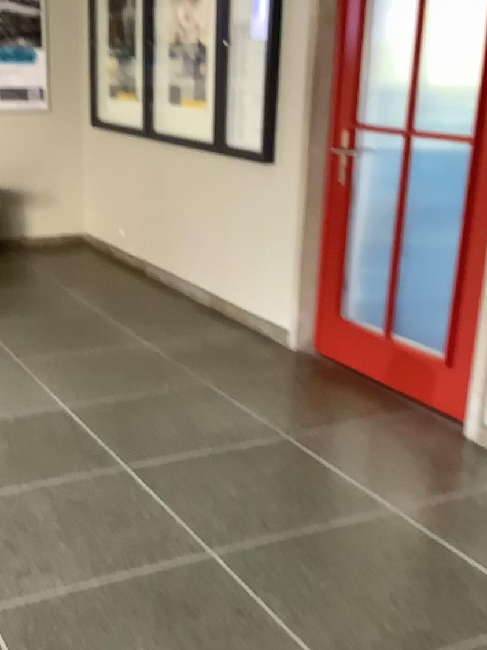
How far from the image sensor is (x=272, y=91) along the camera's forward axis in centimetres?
471

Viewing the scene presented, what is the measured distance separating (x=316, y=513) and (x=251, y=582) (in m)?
0.50

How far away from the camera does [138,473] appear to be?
3.30 meters

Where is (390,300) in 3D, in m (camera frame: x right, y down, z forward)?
(0.65, -0.11, 4.19)

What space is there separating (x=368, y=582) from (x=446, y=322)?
4.85 ft

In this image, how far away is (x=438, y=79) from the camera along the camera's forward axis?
3772 millimetres

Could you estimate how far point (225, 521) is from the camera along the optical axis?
2987 mm

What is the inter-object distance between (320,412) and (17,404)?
129cm

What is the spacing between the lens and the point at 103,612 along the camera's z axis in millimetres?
2446

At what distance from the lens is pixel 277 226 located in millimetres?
4792

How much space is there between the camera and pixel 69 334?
4.88m

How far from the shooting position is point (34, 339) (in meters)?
4.78

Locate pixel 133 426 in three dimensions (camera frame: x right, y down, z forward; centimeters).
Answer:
(-44, 41, 373)

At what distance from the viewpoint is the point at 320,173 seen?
446 centimetres

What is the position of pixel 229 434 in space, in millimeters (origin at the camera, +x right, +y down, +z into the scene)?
(-55, 434, 3682)
